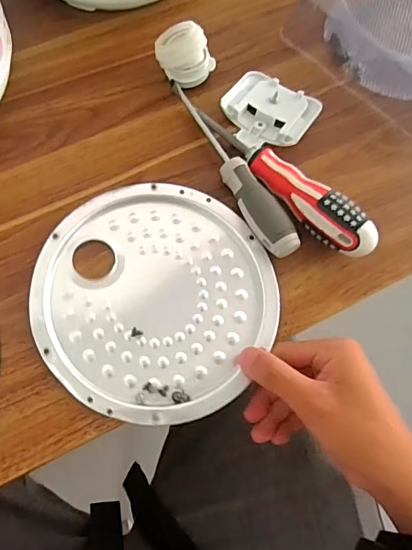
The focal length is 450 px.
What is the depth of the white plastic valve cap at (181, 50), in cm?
40.2
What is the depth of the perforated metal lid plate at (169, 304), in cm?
34.4
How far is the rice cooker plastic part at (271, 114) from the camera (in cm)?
39.9
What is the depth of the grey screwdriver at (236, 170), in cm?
37.3
